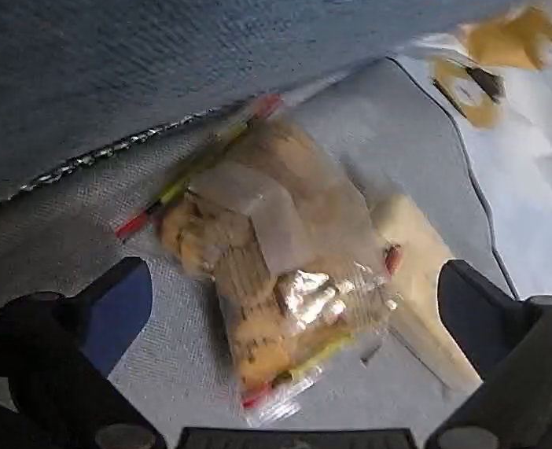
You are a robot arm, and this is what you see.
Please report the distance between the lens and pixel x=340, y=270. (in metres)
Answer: About 0.189m from the camera.
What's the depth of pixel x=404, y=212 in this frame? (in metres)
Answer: 0.250m from the camera.
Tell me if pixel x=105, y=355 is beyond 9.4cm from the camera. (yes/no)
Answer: yes
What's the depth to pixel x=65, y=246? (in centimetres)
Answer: The depth is 17.3cm.
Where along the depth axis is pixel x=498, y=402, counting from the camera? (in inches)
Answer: Roughly 2.8in.
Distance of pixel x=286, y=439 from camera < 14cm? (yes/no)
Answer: yes
